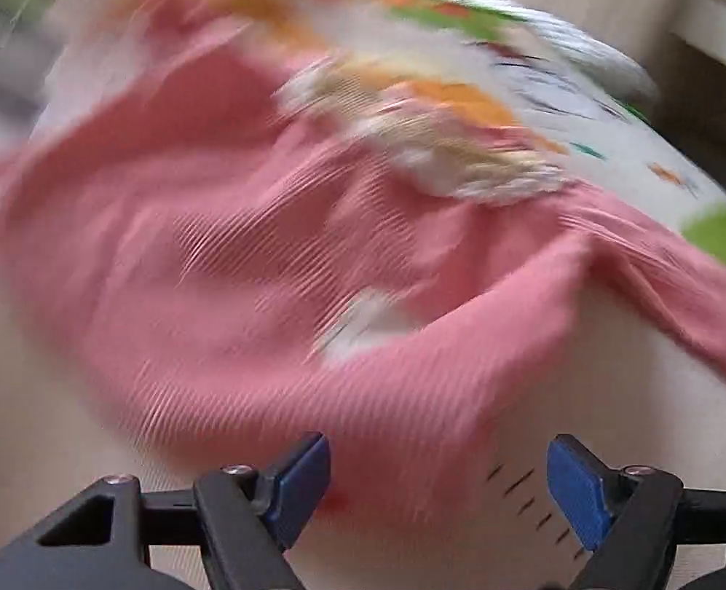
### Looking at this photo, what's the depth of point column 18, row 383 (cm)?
Close to 20 centimetres.

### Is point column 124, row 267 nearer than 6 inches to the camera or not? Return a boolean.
false

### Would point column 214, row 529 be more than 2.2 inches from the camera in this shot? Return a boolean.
true

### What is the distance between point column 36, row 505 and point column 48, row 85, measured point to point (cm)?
I get 40 centimetres.

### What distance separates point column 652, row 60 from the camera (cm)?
I'd estimate 128 centimetres.

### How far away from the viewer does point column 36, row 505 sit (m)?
The camera is 0.16 metres from point column 36, row 505.

